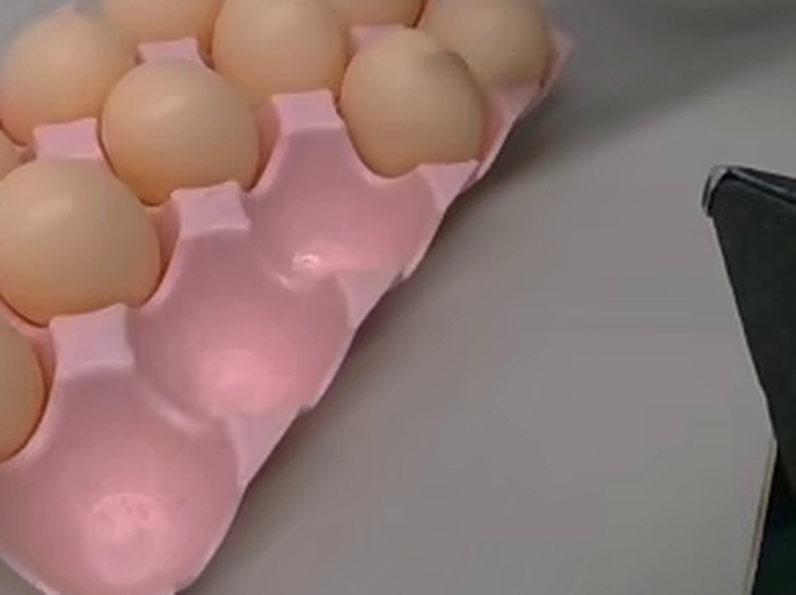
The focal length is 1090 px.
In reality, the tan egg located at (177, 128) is four centimetres wide.
